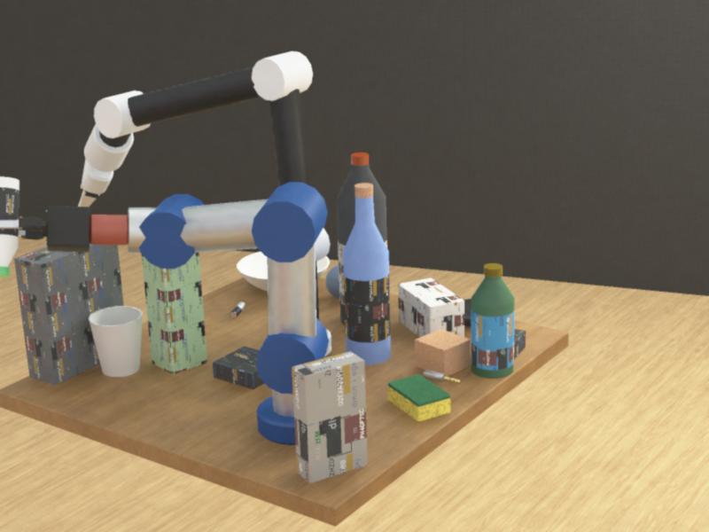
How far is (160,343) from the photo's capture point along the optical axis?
202.8cm

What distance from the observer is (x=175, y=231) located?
1.80m

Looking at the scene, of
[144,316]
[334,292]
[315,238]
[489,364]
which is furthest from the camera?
[144,316]

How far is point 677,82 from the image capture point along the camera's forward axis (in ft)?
14.08

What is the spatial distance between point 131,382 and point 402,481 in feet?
4.70

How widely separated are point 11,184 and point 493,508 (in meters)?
1.77

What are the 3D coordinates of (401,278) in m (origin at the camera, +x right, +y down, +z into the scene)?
(0.183, 0.051, 4.775)

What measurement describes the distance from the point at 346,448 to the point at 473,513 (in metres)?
1.52

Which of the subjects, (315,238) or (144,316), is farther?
(144,316)

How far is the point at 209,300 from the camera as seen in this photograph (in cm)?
234.5

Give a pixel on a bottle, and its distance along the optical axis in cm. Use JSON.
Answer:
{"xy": [492, 326], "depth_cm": 194.1}

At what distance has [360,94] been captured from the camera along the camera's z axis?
472.9 centimetres

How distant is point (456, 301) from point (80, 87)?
345.0 centimetres

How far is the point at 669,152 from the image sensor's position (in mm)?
4381

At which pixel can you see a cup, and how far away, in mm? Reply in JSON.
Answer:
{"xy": [118, 339], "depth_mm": 1988}

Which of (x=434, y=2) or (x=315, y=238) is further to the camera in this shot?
(x=434, y=2)

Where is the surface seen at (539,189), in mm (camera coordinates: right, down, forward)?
(699, -290, 4598)

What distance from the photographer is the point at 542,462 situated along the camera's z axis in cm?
336.1

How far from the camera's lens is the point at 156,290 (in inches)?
78.56
